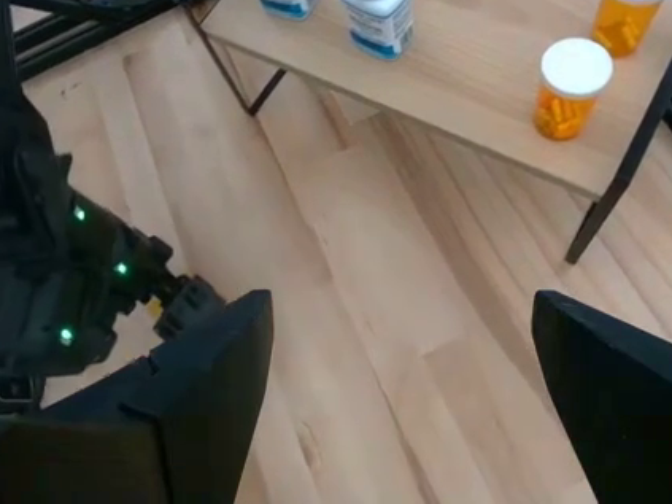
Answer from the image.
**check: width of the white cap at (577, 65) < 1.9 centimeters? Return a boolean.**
false

